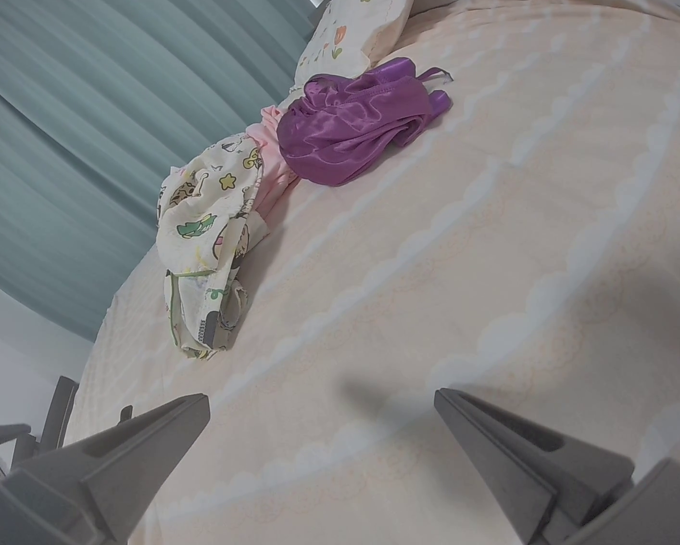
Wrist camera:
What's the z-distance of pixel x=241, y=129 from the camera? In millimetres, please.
In this image, the depth of pixel x=241, y=129 is roughly 1239 mm.
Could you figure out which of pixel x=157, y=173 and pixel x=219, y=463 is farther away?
Depth comparison of pixel x=157, y=173 and pixel x=219, y=463: the farther is pixel x=157, y=173.
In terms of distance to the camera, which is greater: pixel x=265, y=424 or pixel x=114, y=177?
Of pixel x=265, y=424 and pixel x=114, y=177, the one sitting further away is pixel x=114, y=177.
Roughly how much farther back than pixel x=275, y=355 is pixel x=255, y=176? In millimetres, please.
Taking pixel x=275, y=355 as the reference, pixel x=255, y=176 is farther away by 111 mm.
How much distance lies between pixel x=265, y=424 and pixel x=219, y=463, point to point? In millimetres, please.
Going straight from pixel x=265, y=424 to pixel x=219, y=463 covers 58 mm.
